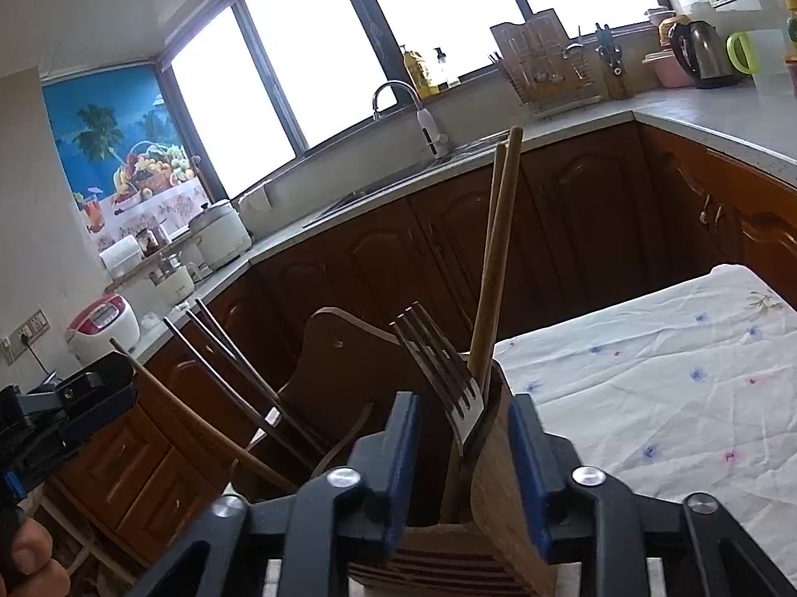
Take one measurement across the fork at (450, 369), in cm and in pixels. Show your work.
Actual size ≈ 1.4 cm
Opposite edges: (430, 381), (465, 361)
Size in the image = √((465 - 430)² + (381 - 361)²) = 40 px
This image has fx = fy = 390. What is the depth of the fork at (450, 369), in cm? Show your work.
Depth = focal length × actual size / size in the image = 390 × 1.4 / 40 = 13.7 cm
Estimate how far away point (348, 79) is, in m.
1.645
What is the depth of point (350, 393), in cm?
19.1
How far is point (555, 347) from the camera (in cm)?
37.6
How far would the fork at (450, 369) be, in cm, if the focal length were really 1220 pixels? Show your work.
Depth = focal length × actual size / size in the image = 1220 × 1.4 / 40 = 42.7 cm
